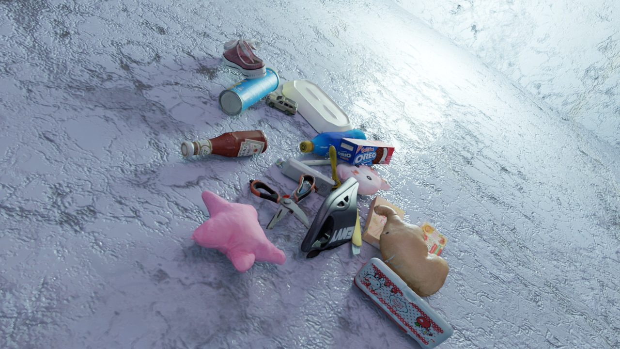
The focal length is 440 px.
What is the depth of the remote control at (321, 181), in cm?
105.3
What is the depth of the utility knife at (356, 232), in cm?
102.1
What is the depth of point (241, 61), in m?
1.179
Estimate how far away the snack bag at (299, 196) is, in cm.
99.8
